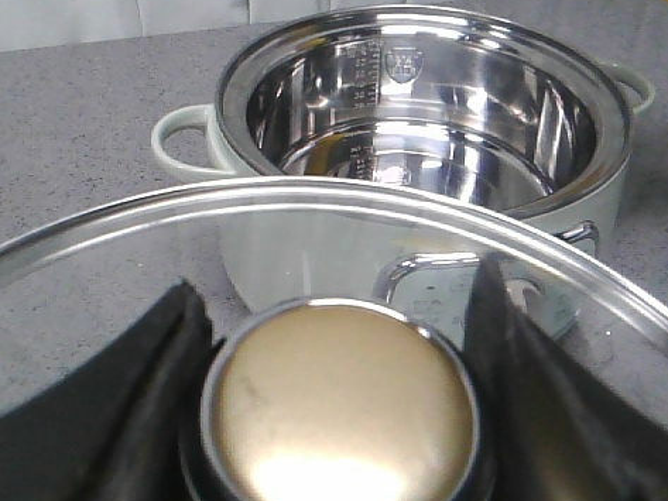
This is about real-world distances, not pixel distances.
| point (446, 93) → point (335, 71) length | 8.3 cm |
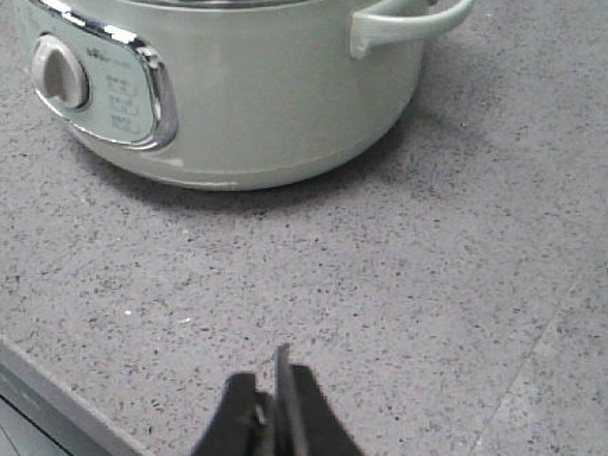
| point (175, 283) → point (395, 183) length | 15.2 cm |
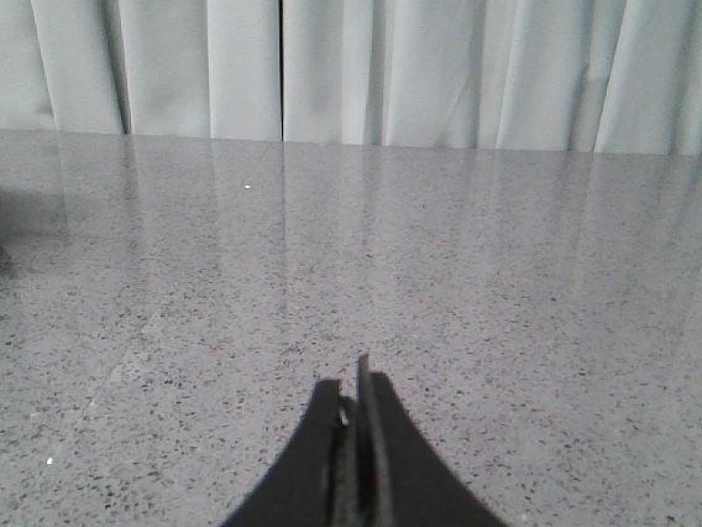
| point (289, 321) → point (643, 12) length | 59.0 cm |
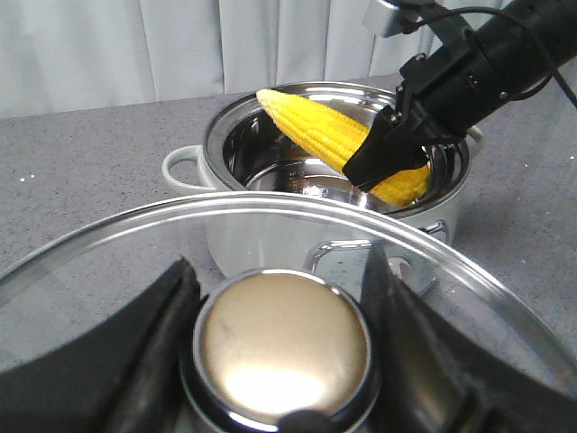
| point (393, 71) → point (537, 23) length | 61.7 cm |
